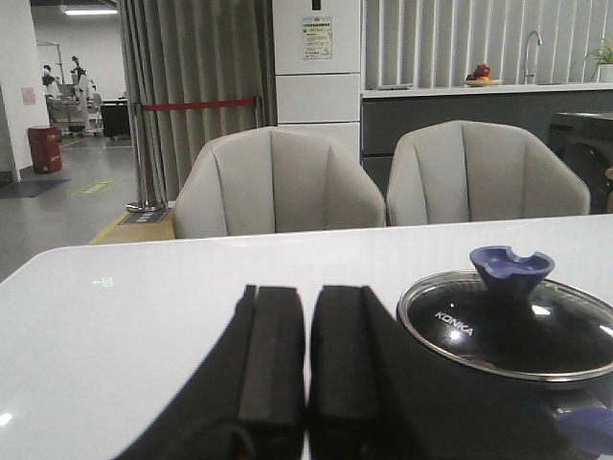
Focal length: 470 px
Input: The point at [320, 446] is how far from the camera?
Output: 0.076 metres
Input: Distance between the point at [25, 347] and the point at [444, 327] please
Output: 0.454 metres
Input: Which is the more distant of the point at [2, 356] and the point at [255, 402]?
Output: the point at [2, 356]
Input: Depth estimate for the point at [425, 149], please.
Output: 1.189 metres
